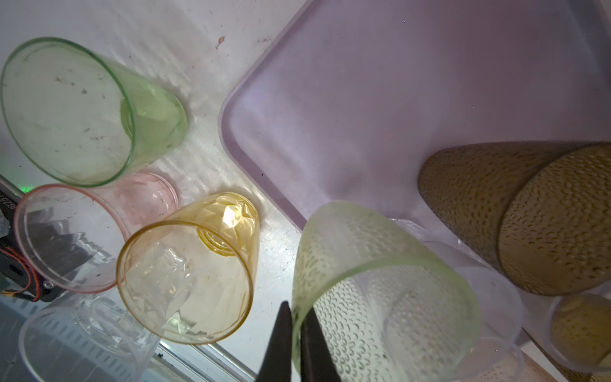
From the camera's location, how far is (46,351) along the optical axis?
264mm

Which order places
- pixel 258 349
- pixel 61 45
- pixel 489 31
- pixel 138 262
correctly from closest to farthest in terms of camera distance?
pixel 61 45
pixel 138 262
pixel 489 31
pixel 258 349

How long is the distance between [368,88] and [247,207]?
142 millimetres

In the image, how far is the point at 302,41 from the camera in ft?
0.559

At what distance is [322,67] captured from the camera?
0.175 metres

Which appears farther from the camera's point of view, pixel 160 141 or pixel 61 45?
pixel 160 141

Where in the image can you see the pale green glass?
(380,281)

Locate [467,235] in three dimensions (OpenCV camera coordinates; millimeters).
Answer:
(104, 25, 129)

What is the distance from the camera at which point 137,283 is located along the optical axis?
0.464ft

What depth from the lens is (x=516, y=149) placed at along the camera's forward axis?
0.364 feet

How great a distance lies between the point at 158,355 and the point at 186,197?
8.03 inches

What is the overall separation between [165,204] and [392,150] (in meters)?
0.220

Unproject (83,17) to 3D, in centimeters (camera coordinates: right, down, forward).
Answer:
(-16.9, -13.0, 17.0)

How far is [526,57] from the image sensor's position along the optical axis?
0.170m

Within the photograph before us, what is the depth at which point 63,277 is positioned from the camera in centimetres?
15.2

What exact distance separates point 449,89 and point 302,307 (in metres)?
0.199

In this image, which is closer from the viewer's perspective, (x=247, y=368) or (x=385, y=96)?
(x=385, y=96)

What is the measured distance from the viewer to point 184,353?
266mm
